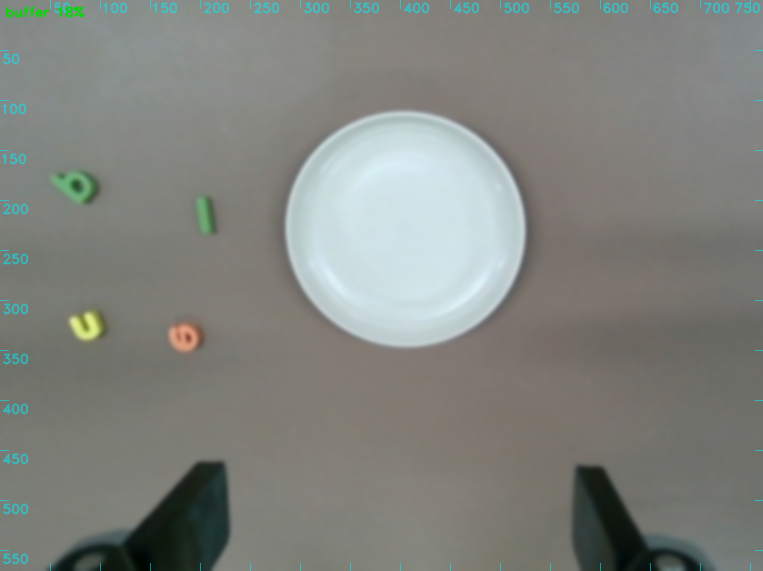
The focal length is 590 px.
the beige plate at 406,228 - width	19.8 cm
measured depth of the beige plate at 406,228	51.0 cm
